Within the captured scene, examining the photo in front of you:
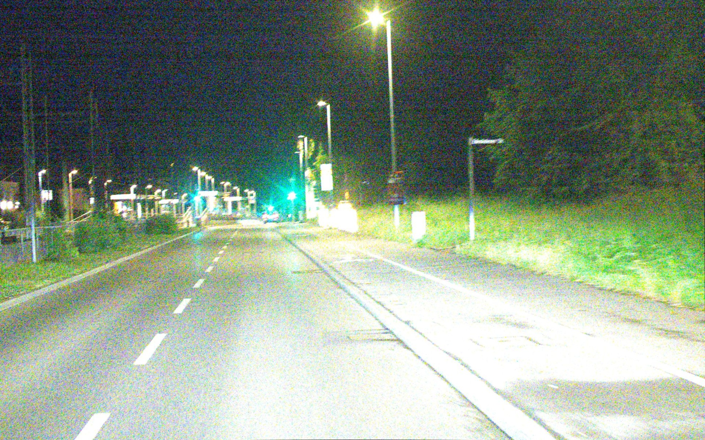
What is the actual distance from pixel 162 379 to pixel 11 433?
270 centimetres

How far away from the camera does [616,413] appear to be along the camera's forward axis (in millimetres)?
8540

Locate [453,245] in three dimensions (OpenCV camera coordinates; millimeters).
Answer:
(3016, 857, 36713)

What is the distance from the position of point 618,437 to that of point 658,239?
13796mm

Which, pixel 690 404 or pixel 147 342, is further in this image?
pixel 147 342

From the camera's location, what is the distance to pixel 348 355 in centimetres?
1352

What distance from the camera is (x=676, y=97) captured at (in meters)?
39.8

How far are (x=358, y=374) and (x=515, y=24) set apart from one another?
69.4 metres

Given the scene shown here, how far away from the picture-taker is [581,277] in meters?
20.3

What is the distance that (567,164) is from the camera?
40663mm

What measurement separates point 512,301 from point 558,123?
24.3 metres

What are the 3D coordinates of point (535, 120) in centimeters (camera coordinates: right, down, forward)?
(620, -318, 4211)

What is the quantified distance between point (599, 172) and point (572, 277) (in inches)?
772

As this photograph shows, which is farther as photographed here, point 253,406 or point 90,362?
point 90,362

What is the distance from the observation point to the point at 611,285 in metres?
18.5

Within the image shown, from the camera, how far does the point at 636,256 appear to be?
2011cm

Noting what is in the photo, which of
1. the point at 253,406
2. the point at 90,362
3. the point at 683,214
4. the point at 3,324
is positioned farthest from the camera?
the point at 683,214

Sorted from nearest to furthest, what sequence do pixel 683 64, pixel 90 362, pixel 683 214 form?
pixel 90 362 < pixel 683 214 < pixel 683 64

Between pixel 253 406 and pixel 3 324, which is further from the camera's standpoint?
pixel 3 324

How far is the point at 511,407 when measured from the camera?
29.5ft

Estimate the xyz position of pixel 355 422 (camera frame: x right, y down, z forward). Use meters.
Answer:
(0.04, 1.50, 9.17)

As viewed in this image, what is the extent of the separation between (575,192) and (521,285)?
19.0 meters

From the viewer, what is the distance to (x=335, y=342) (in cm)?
1466
